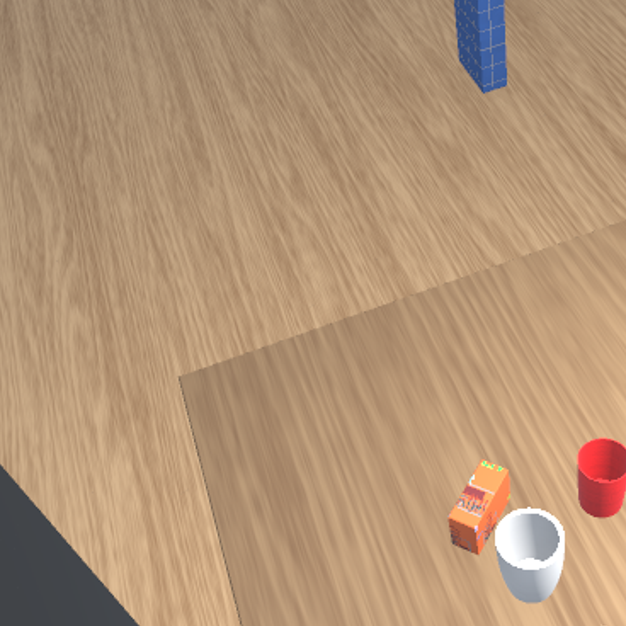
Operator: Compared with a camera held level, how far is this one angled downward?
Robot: around 46 deg
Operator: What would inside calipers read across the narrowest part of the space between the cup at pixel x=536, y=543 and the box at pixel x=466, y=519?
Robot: around 26 mm
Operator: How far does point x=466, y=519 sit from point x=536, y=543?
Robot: around 66 mm
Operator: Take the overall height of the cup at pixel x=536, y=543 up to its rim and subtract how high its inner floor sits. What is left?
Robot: around 76 mm
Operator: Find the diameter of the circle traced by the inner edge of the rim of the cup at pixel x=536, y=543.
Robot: around 49 mm
